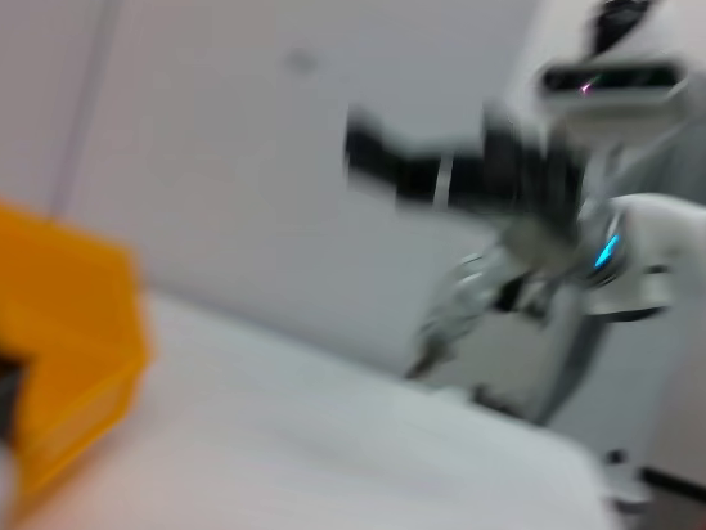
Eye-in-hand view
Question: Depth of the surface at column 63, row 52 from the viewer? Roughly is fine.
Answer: 29 in.

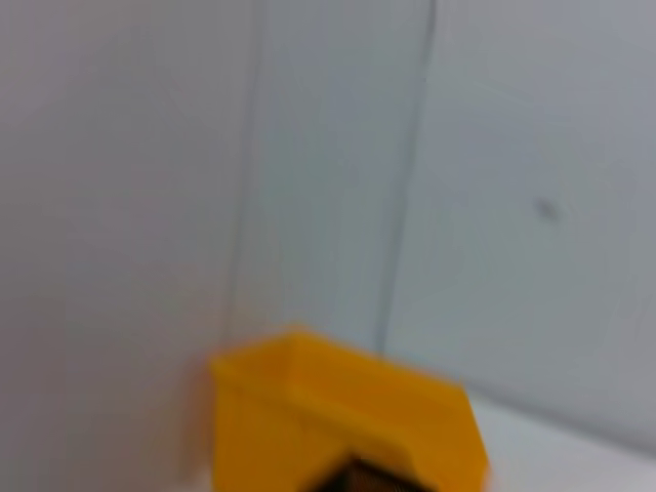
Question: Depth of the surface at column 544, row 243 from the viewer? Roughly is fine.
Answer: 33 in.

